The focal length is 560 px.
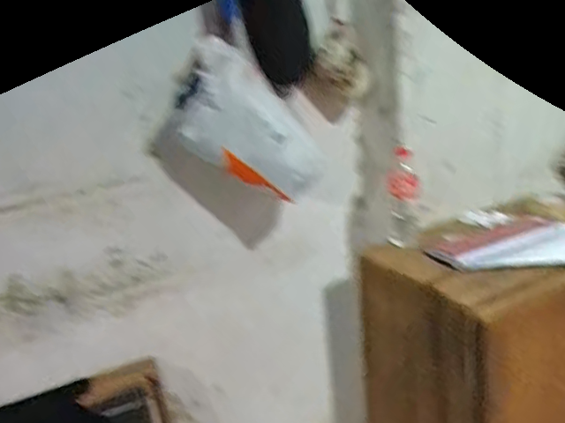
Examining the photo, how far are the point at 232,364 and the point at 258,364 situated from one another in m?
0.080

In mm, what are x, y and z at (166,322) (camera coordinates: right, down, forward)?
(-285, 275, 1381)

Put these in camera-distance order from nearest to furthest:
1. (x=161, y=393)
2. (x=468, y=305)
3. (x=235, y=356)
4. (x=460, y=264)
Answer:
(x=468, y=305) < (x=460, y=264) < (x=161, y=393) < (x=235, y=356)

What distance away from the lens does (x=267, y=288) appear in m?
1.506

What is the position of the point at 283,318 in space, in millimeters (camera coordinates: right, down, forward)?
(4, 300, 1570)

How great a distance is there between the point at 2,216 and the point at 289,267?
0.716m

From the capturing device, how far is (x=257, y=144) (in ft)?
3.939

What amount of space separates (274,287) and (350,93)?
0.549 metres

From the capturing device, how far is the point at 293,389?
1639mm

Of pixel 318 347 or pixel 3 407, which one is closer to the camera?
pixel 3 407

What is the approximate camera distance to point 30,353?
47.21 inches

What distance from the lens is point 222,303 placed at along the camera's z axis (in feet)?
4.778

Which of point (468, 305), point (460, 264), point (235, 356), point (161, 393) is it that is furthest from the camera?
point (235, 356)

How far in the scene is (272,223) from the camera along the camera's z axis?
1397 millimetres

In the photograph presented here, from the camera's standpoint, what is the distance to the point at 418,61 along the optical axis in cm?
123.8

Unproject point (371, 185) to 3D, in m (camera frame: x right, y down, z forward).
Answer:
(0.234, -0.069, 1.480)

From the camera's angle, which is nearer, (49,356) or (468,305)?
(468,305)

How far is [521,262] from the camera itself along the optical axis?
1.159 metres

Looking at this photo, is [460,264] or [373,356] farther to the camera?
[373,356]

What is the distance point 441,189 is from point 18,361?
3.455 feet

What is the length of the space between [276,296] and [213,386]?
0.299 m

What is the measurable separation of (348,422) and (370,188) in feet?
2.339

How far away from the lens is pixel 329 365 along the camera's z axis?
1637 millimetres
